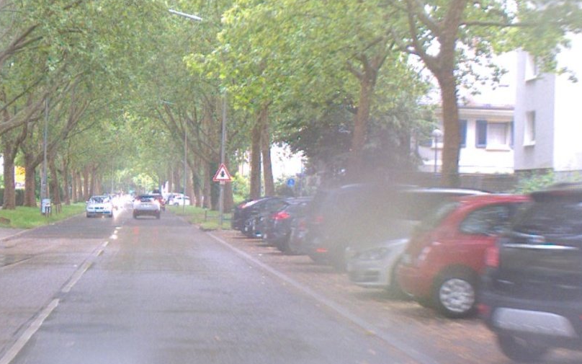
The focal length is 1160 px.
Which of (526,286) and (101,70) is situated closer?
(526,286)

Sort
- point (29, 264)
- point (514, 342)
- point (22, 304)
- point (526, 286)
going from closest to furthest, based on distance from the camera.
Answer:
point (526, 286) < point (514, 342) < point (22, 304) < point (29, 264)

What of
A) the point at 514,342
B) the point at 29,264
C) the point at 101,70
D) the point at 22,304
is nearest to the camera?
the point at 514,342

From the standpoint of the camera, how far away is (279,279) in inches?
896

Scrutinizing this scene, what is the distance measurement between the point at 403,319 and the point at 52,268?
479 inches

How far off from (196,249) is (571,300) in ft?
137

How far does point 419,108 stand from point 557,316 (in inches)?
2115

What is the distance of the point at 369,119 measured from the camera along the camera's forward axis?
178ft

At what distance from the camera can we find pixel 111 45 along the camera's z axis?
47678 millimetres

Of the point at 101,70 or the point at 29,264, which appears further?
the point at 101,70

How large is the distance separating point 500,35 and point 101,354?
1174 inches

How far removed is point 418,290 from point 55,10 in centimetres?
3079

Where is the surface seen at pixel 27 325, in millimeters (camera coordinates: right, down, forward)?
(-3247, 1683, 14112)

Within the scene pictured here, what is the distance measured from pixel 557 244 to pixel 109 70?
40.1 meters

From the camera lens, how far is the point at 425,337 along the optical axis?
43.2 feet

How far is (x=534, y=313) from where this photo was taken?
10.2 metres

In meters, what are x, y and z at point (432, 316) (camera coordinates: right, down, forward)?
(1.87, 1.70, 15.66)

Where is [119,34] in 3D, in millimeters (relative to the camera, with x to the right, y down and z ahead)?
(-6968, -5742, 46954)

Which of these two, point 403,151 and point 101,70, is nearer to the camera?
point 101,70

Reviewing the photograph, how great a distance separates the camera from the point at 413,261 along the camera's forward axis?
1556 cm

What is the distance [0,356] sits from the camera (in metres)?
11.2

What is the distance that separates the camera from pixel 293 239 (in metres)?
27.7

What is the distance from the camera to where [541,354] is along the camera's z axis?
36.0 ft
